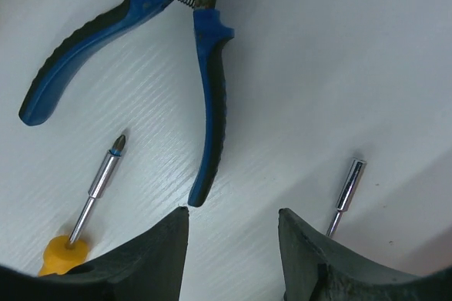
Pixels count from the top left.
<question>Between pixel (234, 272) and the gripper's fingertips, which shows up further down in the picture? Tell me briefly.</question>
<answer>Pixel (234, 272) is further down in the picture.</answer>
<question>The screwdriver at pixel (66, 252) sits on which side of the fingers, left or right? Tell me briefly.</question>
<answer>Going by the photo, left.</answer>
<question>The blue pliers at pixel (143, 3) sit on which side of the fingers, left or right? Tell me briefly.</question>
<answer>Going by the photo, left.</answer>
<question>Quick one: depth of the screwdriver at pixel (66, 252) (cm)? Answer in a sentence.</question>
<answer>It's roughly 19.9 centimeters from the lens.</answer>
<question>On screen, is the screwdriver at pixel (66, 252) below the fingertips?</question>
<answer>Yes.</answer>
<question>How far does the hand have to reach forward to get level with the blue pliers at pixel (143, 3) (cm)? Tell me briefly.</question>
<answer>Approx. 7.1 centimeters.</answer>
